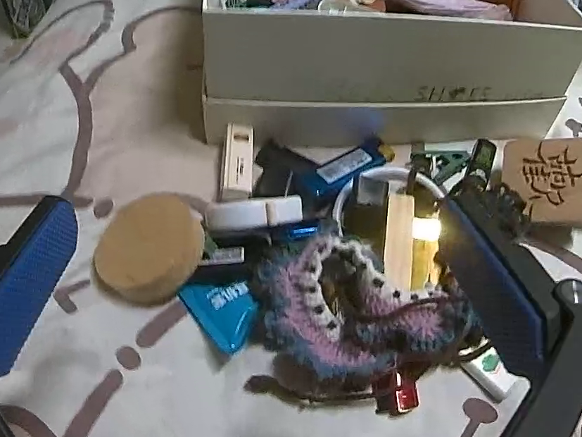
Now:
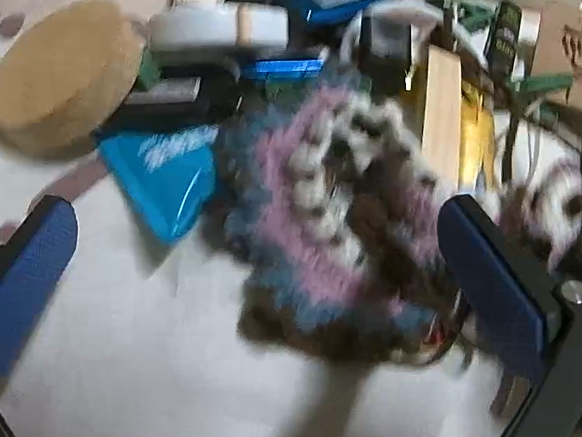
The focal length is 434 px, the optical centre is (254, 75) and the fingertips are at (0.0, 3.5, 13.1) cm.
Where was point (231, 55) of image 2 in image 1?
[264, 230]
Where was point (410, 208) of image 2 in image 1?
[367, 301]
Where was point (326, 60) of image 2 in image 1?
[322, 219]
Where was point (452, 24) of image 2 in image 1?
[417, 178]
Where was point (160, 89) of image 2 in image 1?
[218, 256]
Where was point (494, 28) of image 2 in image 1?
[468, 168]
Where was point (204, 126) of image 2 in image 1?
[248, 276]
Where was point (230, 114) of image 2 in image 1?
[260, 257]
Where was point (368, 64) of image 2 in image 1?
[354, 210]
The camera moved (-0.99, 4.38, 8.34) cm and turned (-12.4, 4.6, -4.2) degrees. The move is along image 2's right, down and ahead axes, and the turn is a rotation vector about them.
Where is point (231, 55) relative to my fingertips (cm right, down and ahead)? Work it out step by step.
In image 1: (264, 230)
Lens distortion: too large to triangulate
Depth by eye ≈ 16.9 cm
Right of the camera = (x - centre x) × depth / focal length = (231 - 254) × 16.9 / 434 = -0.9 cm
Down from the camera = (y - centre y) × depth / focal length = (55 - 75) × 16.9 / 434 = -0.8 cm
Offset = (right, down, depth) - fingertips = (-0.9, -0.8, 16.9) - (0.0, 3.5, 13.1) = (-0.9, -4.3, 3.8) cm
If I closed now, would that point be between the fingertips? no
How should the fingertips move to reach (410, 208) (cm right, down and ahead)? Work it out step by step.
In image 1: (367, 301)
Lens distortion: too large to triangulate
Depth by eye ≈ 12.4 cm
Right of the camera ≈ 4.9 cm
Down from the camera ≈ 4.1 cm
Offset = (right, down, depth) - fingertips = (4.9, 4.1, 12.4) - (0.0, 3.5, 13.1) = (4.9, 0.6, -0.7) cm
If I closed now, would that point be between the fingertips? maybe
